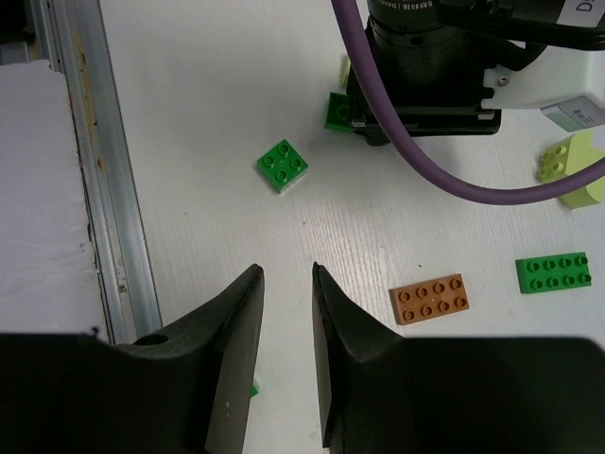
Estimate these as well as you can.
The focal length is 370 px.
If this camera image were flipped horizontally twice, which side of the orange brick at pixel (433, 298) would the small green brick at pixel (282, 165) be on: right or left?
left

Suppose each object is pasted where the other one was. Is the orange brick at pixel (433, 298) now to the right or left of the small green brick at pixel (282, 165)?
left

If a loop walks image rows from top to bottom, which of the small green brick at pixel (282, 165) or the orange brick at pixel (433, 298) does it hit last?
the orange brick

